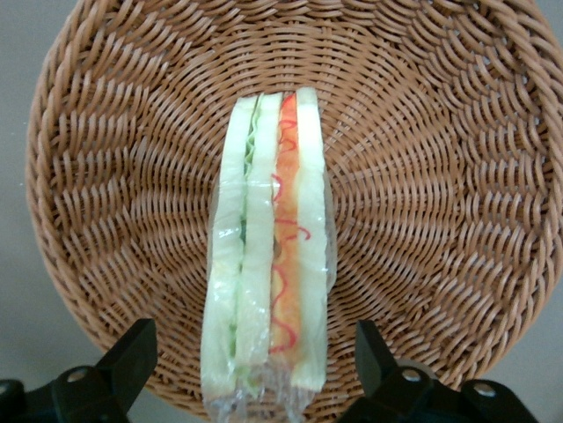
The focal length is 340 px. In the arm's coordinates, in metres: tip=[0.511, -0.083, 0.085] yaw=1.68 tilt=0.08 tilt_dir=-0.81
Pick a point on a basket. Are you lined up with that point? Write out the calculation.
Basket: at (441, 92)
Where the gripper would land: (258, 325)
Offset right in the picture ≈ 0.102 m
Offset up in the picture ≈ 0.114 m
Picture right, in the arm's axes = (cos(yaw), sin(yaw)) = (cos(1.68), sin(1.68)) = (-0.109, 0.994)
Picture up, in the arm's axes = (-sin(yaw), cos(yaw)) = (-0.994, -0.109)
Move = offset right · picture right + offset up · picture up = 0.102 · (-0.109, 0.994) + 0.114 · (-0.994, -0.109) = (-0.124, 0.089) m
Goal = tip + move = (0.511, -0.083) + (-0.124, 0.089) = (0.387, 0.006) m
Distance to move = √((-0.124)² + 0.089²) = 0.153 m
Lined up (within 0.02 m)? 0.153 ≥ 0.02, so no
